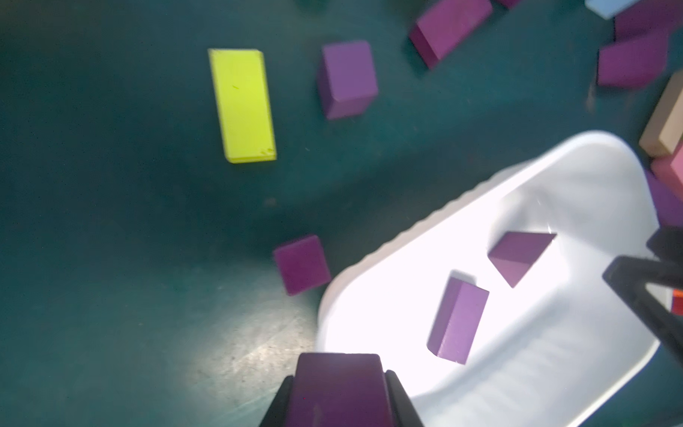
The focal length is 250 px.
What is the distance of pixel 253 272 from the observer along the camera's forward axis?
17.5cm

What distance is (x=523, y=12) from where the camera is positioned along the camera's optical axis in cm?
22.5

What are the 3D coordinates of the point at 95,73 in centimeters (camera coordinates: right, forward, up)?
(-14.7, 15.5, 7.8)

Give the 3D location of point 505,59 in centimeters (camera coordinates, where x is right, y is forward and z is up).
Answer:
(13.5, 22.1, 11.8)

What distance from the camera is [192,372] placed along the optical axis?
165 mm

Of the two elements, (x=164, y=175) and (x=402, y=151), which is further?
(x=402, y=151)

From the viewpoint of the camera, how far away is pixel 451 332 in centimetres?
19.6

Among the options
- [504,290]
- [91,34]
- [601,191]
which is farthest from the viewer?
[504,290]

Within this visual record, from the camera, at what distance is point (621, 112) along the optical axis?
25.2 centimetres

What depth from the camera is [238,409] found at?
17.2 cm

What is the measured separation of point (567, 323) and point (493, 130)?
163 mm

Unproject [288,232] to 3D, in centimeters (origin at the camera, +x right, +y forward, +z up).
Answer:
(-3.8, 18.1, -1.3)

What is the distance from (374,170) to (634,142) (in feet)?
0.880

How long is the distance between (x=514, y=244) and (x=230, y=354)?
234mm

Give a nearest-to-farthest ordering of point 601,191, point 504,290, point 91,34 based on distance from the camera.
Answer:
1. point 91,34
2. point 601,191
3. point 504,290

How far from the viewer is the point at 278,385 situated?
179 millimetres

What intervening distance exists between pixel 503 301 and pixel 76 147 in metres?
0.333

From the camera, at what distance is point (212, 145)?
0.555 ft

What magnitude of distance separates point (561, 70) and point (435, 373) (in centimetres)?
27.0

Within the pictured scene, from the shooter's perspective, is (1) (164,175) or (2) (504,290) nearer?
(1) (164,175)

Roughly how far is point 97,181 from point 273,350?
0.501 feet

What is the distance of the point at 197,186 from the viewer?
167mm
